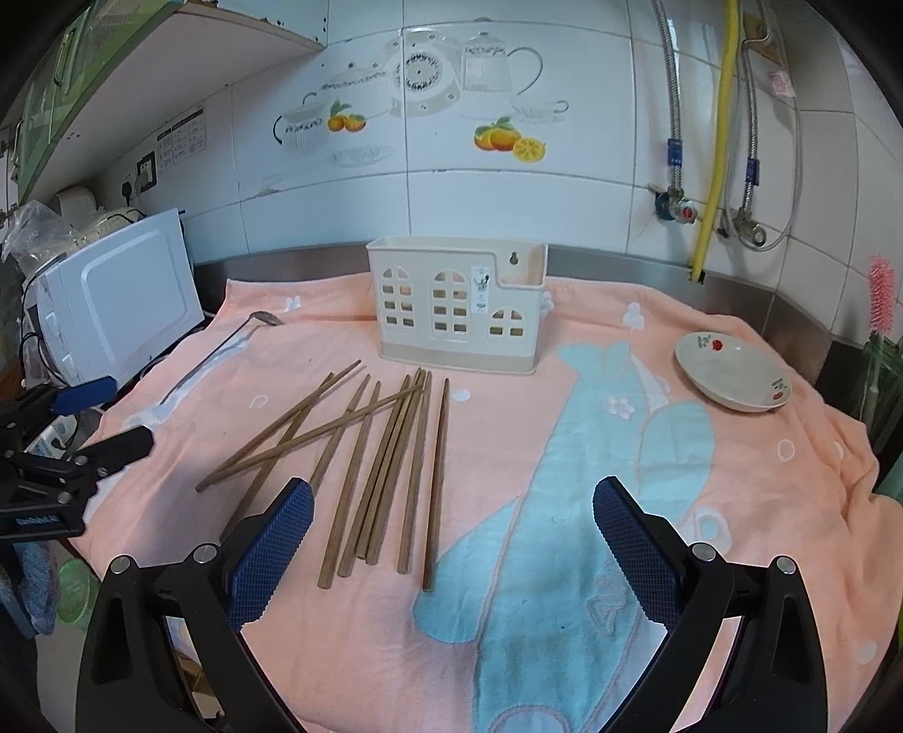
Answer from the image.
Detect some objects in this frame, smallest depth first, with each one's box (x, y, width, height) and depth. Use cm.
blue cloth: [413, 342, 302, 391]; 16.3 cm
wooden chopstick: [318, 381, 63, 208]; 20.2 cm
wooden chopstick: [337, 375, 74, 202]; 20.8 cm
wooden chopstick: [397, 372, 35, 202]; 22.2 cm
wooden chopstick: [356, 369, 66, 190]; 23.5 cm
wooden chopstick: [220, 373, 114, 169]; 23.6 cm
wooden chopstick: [422, 378, 28, 214]; 24.4 cm
wooden chopstick: [366, 371, 60, 195]; 24.7 cm
wooden chopstick: [308, 374, 62, 123]; 27.8 cm
wooden chopstick: [199, 387, 216, 101]; 31.4 cm
white plastic basket: [367, 236, 180, 138]; 35.7 cm
white floral plate: [675, 332, 117, 81]; 36.1 cm

